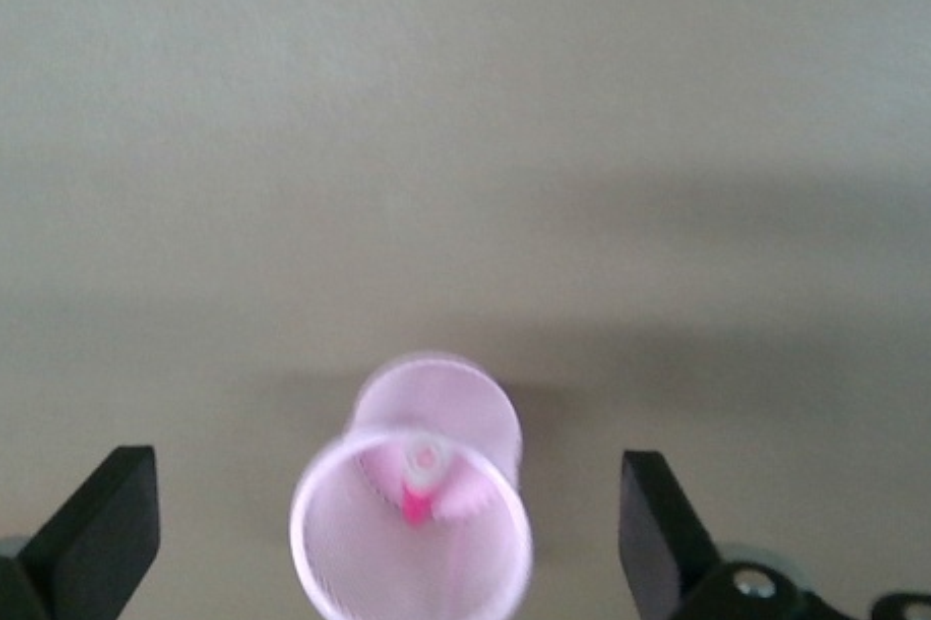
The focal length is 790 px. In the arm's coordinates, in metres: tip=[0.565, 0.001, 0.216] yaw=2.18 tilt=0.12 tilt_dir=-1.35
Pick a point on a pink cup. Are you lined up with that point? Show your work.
Pink cup: pixel (413, 560)
Going straight down, the gripper lands at: (470, 308)
Offset right in the picture ≈ -0.024 m
Offset up in the picture ≈ -0.104 m
Picture right, in the arm's axes = (cos(yaw), sin(yaw)) = (cos(2.18), sin(2.18)) = (-0.572, 0.820)
Picture up, in the arm's axes = (-sin(yaw), cos(yaw)) = (-0.820, -0.572)
Move = offset right · picture right + offset up · picture up = -0.024 · (-0.572, 0.820) + (-0.104) · (-0.820, -0.572) = (0.099, 0.040) m
Target = tip + move = (0.565, 0.001) + (0.099, 0.040) = (0.664, 0.041) m
Distance to move = √(0.099² + 0.040²) = 0.107 m
Lined up (within 0.02 m)? 0.107 ≥ 0.02, so no
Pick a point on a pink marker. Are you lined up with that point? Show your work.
Pink marker: pixel (417, 486)
Going straight down, the gripper lands at: (470, 308)
Offset right in the picture ≈ -0.027 m
Offset up in the picture ≈ -0.086 m
Picture right, in the arm's axes = (cos(yaw), sin(yaw)) = (cos(2.18), sin(2.18)) = (-0.572, 0.820)
Picture up, in the arm's axes = (-sin(yaw), cos(yaw)) = (-0.820, -0.572)
Move = offset right · picture right + offset up · picture up = -0.027 · (-0.572, 0.820) + (-0.086) · (-0.820, -0.572) = (0.086, 0.027) m
Target = tip + move = (0.565, 0.001) + (0.086, 0.027) = (0.651, 0.028) m
Distance to move = √(0.086² + 0.027²) = 0.090 m
Lined up (within 0.02 m)? 0.090 ≥ 0.02, so no
